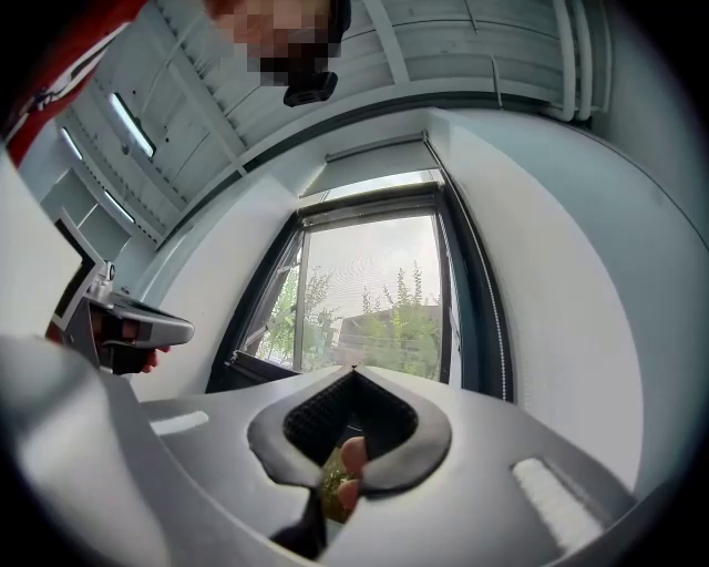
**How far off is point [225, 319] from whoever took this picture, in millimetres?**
490 millimetres.

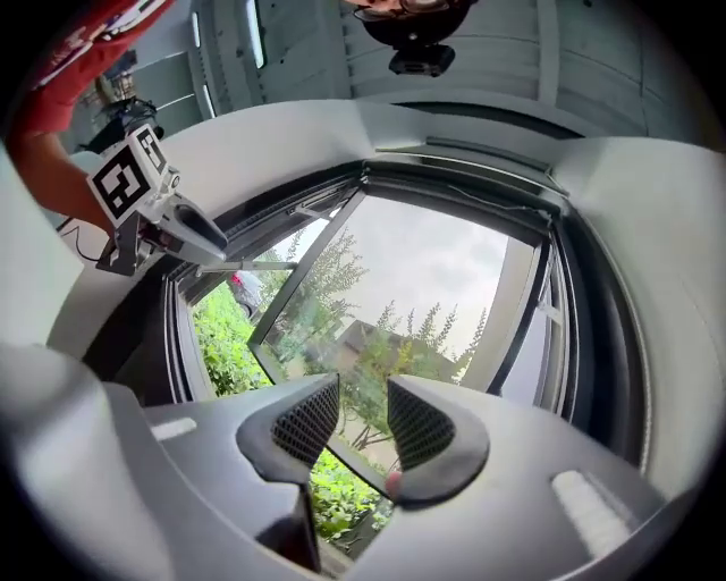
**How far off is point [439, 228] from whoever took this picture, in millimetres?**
505 millimetres.

